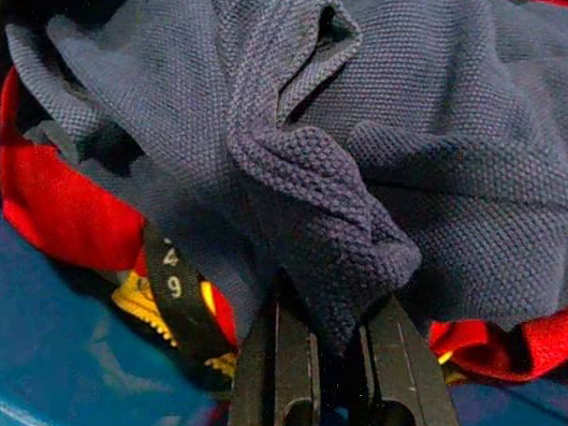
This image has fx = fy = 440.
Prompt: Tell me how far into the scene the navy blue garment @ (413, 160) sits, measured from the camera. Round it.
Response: 3 inches

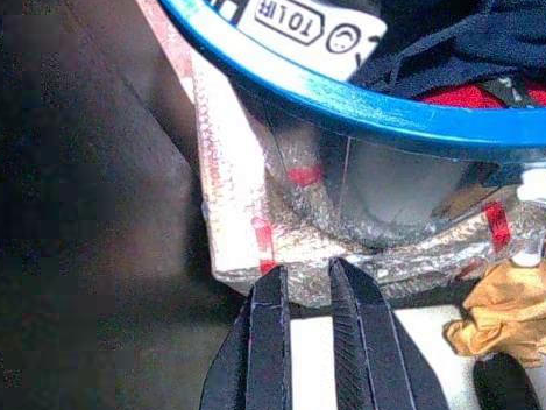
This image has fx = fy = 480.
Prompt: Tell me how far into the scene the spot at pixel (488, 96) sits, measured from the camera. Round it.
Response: 9 inches

